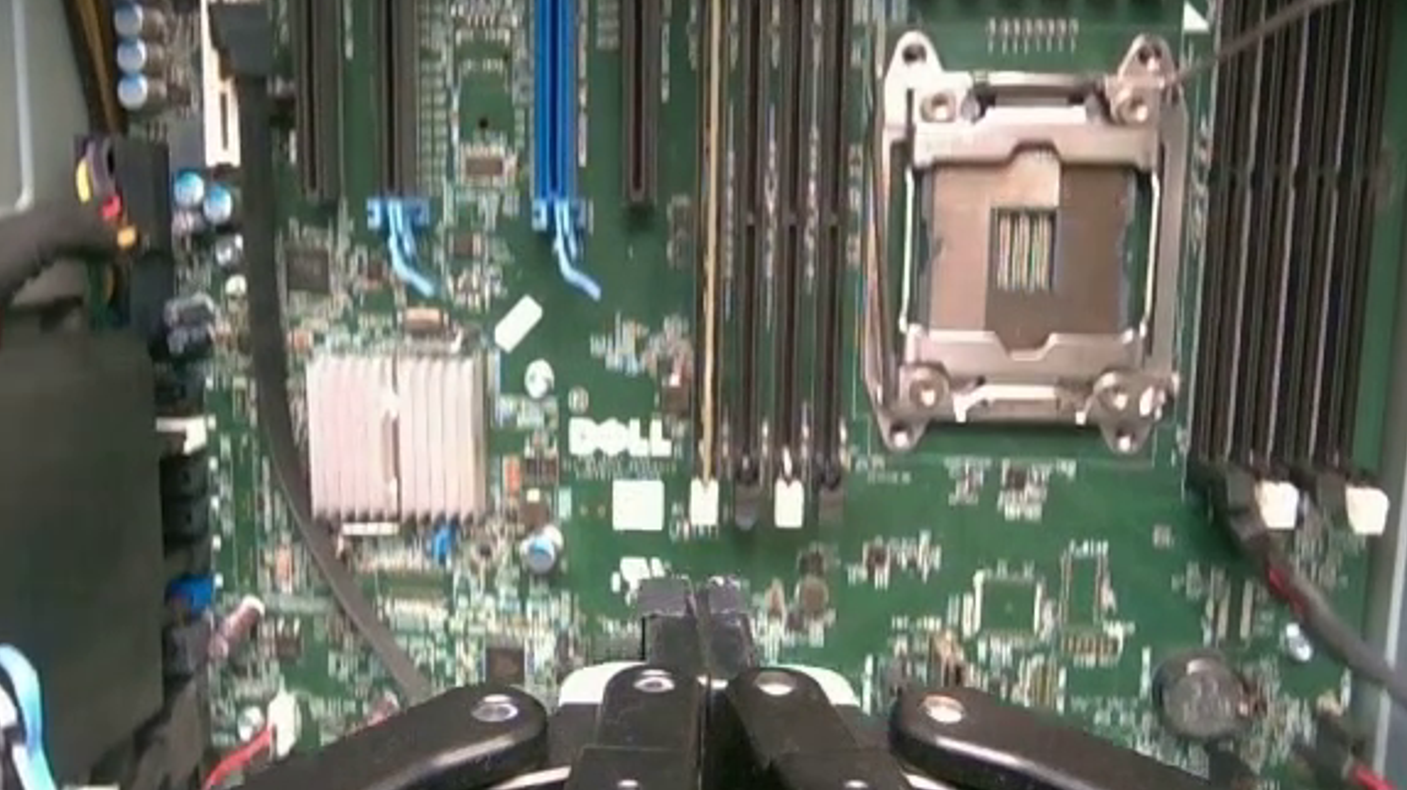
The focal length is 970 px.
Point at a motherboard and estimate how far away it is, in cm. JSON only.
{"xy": [792, 214], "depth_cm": 24.2}
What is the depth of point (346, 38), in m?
0.249
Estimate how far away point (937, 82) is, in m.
0.236
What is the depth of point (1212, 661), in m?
0.245
